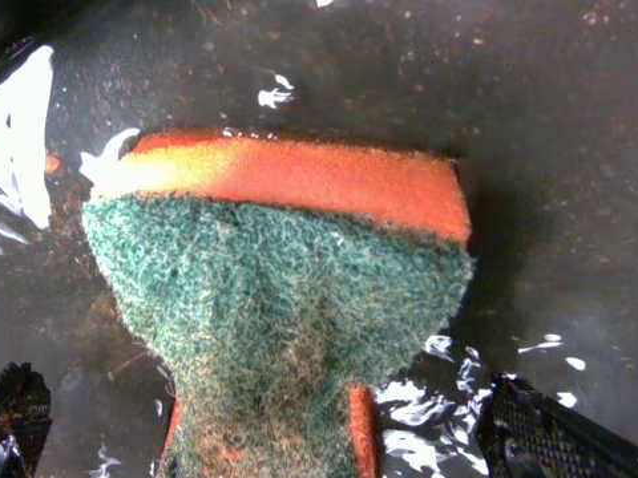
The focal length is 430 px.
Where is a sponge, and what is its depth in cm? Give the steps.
Location: (283, 260)
Edges: (118, 304), (457, 304)
Apparent size = 457 - 118 = 339 px
Physical size: about 5.6 cm
Distance = focal length * physical size / apparent size = 430 * 5.6 / 339 = 7.1 cm
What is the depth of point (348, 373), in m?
0.074
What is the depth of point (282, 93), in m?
0.079
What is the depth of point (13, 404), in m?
0.083
